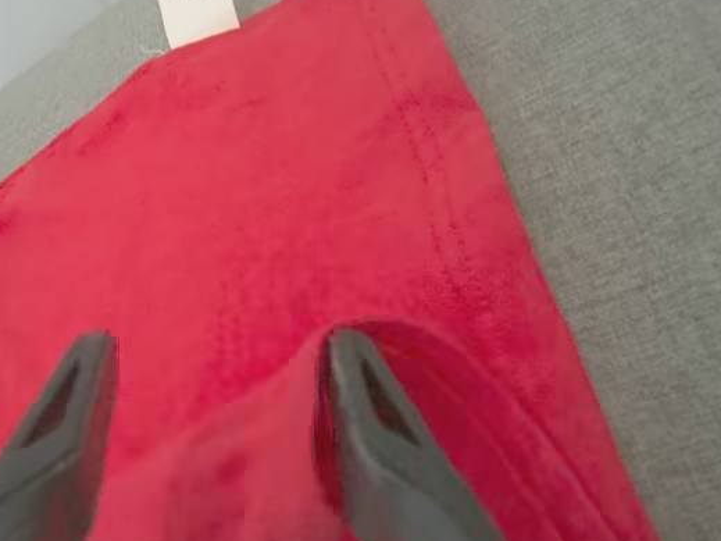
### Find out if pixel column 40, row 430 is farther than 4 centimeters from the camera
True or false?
true

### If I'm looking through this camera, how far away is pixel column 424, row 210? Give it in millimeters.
about 167 millimeters

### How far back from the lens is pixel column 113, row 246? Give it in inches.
about 8 inches

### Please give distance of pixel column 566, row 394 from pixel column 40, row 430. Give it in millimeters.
about 94 millimeters

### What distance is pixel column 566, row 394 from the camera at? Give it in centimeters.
about 13 centimeters

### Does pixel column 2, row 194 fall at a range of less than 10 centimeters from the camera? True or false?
false

